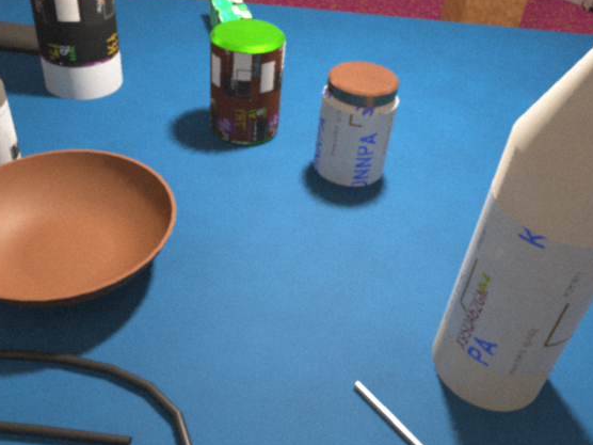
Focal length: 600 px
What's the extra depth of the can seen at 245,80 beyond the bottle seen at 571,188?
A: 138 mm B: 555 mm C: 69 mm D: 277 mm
D

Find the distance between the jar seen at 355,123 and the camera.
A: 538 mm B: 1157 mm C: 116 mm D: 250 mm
A

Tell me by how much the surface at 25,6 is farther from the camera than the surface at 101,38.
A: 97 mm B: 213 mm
B

